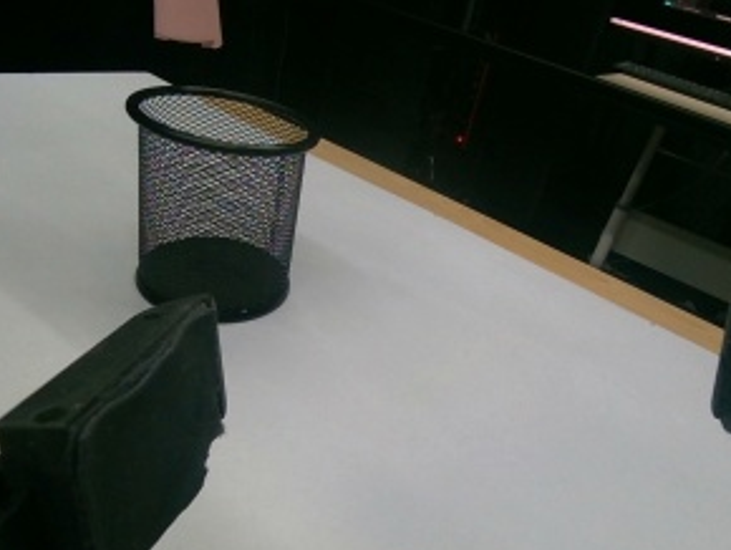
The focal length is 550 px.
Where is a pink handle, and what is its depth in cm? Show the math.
Position in the image: (187, 8)
Endpoints: (155, 13), (220, 13)
Span in pixels = 220 - 155 = 65 px
Real span ≈ 2.9 cm
Depth = focal length · real span / span in pixels = 550 · 2.9 / 65 = 24.5 cm
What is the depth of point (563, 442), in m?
0.277
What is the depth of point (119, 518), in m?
0.060
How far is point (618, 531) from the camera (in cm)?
23.7
